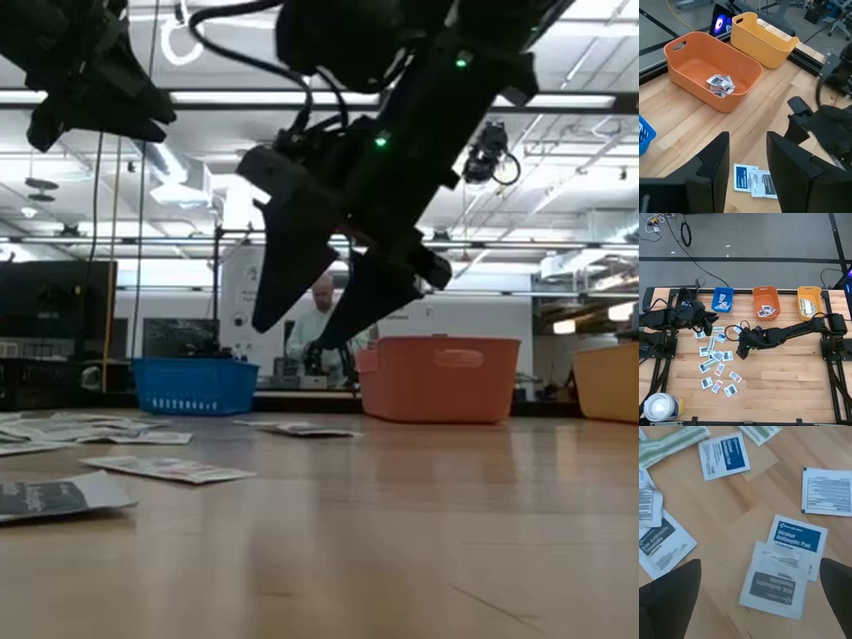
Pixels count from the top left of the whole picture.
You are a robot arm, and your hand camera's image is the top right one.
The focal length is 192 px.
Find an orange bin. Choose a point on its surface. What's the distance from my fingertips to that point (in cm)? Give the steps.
Where the fingertips would meet: pixel (749, 141), depth ≈ 11.0 cm
Orange bin: pixel (689, 53), depth ≈ 48.7 cm
Ahead = object depth - fingertip depth = 48.7 - 11.0 = 37.7 cm
Right of the fingertips ≈ -11.9 cm
Down from the fingertips ≈ -15.8 cm
Straight-line distance = √(ahead² + right² + down²) = √(37.7² + (-11.9)² + (-15.8)²) = 42.6 cm
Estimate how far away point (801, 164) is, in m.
0.068
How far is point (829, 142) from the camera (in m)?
0.209
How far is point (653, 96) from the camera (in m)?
0.410
